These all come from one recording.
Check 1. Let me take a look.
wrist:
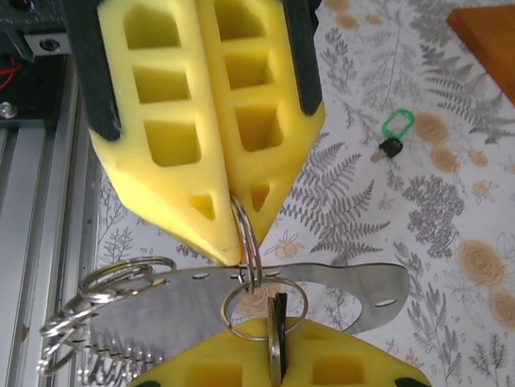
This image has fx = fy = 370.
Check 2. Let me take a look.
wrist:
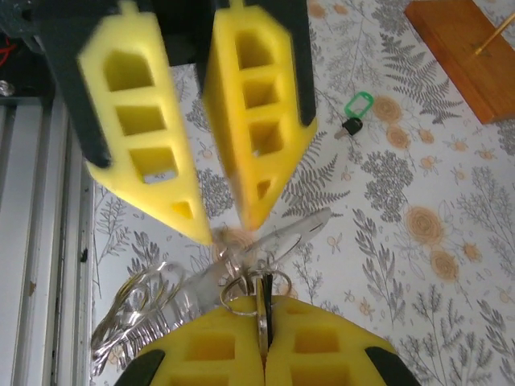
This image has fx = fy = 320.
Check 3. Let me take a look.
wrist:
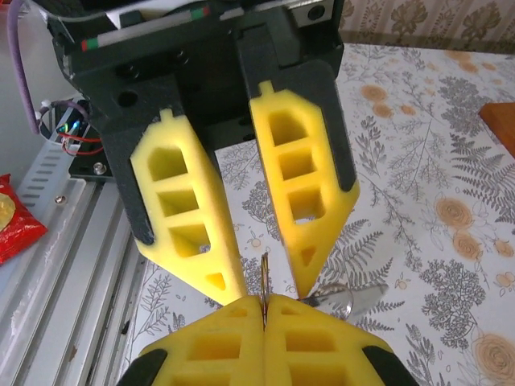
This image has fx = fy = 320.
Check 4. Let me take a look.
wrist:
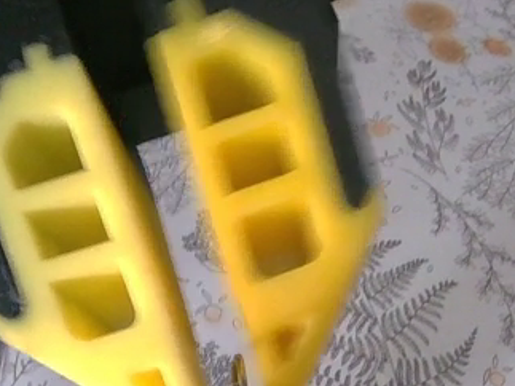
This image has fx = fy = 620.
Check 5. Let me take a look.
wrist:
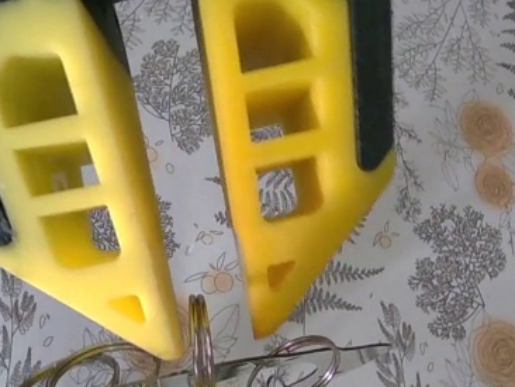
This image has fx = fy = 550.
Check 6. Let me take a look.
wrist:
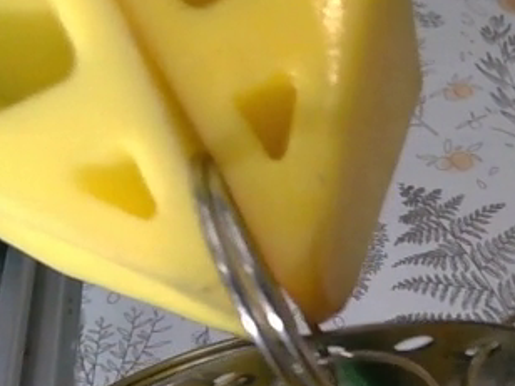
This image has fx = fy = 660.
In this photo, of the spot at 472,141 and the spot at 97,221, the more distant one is the spot at 472,141.
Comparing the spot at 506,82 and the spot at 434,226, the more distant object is the spot at 506,82.
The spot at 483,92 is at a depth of thirty-seven centimetres.
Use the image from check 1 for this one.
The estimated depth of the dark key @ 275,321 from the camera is eight centimetres.
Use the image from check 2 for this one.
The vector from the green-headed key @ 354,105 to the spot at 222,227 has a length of twenty-two centimetres.
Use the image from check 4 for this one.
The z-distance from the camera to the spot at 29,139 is nine centimetres.
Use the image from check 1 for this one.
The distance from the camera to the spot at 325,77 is forty centimetres.
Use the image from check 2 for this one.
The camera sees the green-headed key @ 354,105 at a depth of thirty-seven centimetres.
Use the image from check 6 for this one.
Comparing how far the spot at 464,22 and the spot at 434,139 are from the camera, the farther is the spot at 464,22.
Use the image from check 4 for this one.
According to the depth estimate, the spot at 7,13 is ten centimetres from the camera.
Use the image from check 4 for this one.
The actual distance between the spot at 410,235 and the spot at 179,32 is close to twenty-eight centimetres.
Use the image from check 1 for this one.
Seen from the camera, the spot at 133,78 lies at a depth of seven centimetres.
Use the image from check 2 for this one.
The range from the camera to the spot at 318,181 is thirty-two centimetres.
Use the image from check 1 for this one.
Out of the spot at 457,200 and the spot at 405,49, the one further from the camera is the spot at 405,49.
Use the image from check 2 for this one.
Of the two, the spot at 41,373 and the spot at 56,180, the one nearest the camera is the spot at 41,373.
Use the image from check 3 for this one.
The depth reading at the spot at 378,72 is fifty-one centimetres.
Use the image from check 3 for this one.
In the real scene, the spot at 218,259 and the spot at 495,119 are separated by forty-nine centimetres, point to point.
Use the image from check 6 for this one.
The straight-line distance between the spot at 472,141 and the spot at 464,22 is eleven centimetres.
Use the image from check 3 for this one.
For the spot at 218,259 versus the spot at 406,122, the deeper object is the spot at 406,122.
